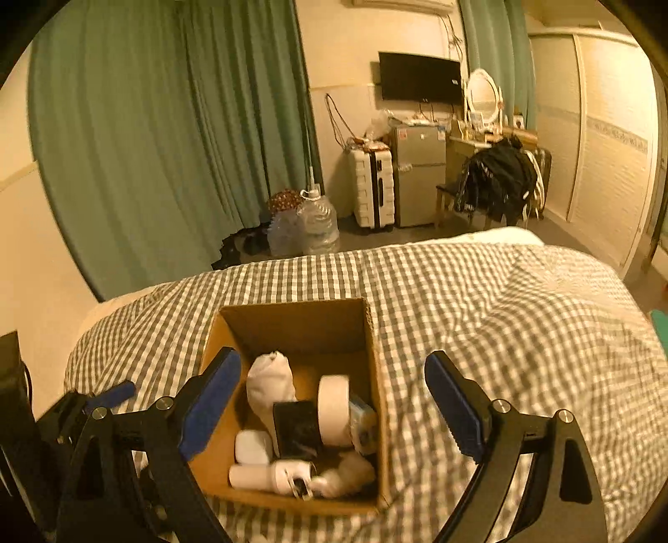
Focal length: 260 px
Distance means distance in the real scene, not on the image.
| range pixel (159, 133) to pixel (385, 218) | 66 inches |
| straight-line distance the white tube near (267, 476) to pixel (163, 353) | 10 inches |
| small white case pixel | (253, 447) |
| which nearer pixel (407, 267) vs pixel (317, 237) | pixel (407, 267) |
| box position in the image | (292, 322) |
